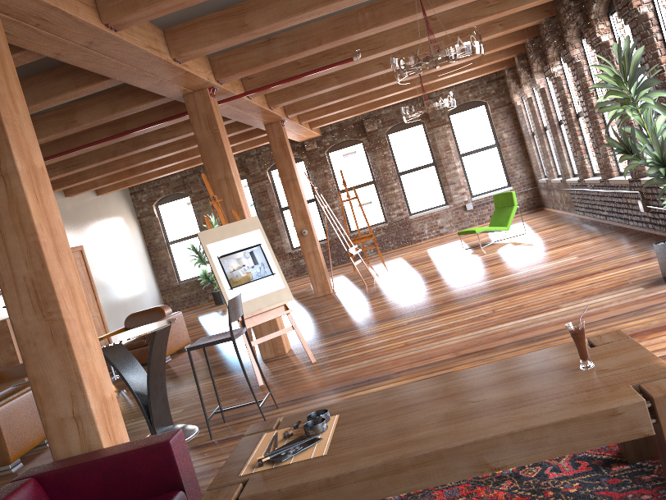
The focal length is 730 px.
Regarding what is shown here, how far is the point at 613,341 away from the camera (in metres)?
3.10

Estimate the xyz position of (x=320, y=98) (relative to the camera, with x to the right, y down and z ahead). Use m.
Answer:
(-0.22, -2.55, 12.19)

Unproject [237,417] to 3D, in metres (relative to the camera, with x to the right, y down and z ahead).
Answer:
(-0.78, 1.37, 5.98)

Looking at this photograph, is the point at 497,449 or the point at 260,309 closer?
the point at 497,449

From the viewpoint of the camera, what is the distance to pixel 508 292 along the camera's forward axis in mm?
7889

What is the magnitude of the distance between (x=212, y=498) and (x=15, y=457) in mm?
4753

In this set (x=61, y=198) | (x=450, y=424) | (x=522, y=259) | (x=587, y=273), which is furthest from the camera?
(x=61, y=198)

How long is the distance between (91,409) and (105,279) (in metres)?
12.0

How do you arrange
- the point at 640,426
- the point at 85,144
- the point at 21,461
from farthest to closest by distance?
the point at 85,144
the point at 21,461
the point at 640,426

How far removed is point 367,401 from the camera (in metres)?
3.29

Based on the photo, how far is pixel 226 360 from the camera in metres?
8.87

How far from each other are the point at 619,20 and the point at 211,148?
497cm

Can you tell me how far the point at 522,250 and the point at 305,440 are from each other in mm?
8422

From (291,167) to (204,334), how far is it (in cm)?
316

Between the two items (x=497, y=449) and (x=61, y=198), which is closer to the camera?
(x=497, y=449)

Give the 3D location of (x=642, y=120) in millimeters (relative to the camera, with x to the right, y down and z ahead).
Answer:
(2585, -1083, 6080)

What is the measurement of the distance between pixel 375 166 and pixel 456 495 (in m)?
14.0

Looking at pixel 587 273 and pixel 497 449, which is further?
pixel 587 273

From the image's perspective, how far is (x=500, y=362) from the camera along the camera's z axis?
3276 millimetres

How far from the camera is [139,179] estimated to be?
1570 centimetres

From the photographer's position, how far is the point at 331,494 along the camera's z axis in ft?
8.27

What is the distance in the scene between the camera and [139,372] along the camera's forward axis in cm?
596

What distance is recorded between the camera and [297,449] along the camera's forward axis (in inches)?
113
